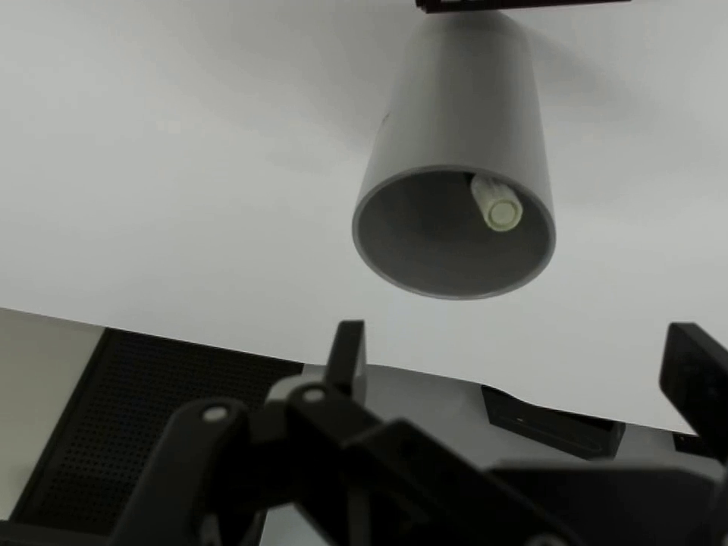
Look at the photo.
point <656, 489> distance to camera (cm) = 8.7
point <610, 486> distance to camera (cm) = 8.8
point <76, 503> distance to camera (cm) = 79.1
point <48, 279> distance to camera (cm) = 55.9
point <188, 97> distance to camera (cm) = 35.2
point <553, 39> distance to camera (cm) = 28.0
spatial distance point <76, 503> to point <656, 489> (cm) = 87.1
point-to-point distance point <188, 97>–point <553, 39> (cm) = 21.7
